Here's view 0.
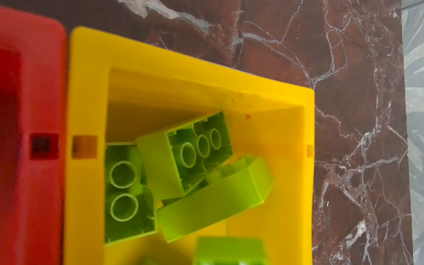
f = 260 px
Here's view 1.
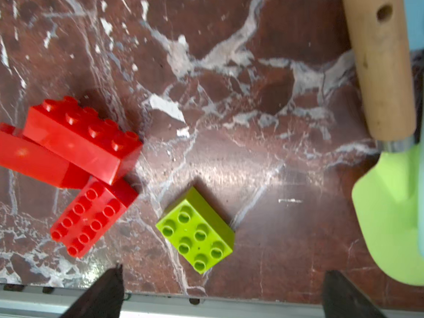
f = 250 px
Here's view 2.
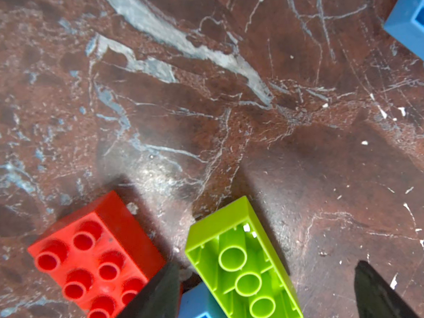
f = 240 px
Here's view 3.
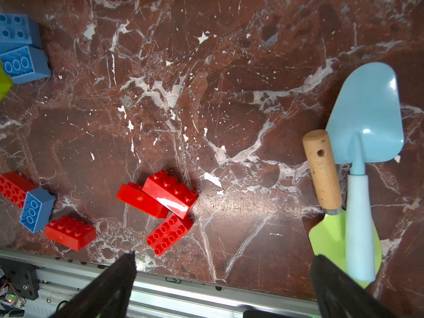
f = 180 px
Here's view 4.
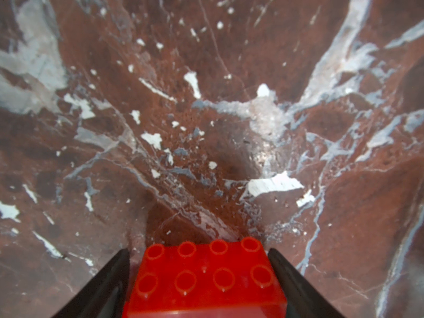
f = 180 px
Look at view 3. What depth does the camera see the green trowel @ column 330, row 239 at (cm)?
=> Depth: 20.2 cm.
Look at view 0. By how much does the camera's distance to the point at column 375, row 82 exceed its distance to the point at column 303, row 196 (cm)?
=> 19.5 cm behind.
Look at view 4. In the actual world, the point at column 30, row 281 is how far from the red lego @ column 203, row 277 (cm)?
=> Estimated: 10.5 cm.
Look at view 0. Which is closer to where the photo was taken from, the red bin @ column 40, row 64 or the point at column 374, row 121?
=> The red bin @ column 40, row 64 is nearer the lens.
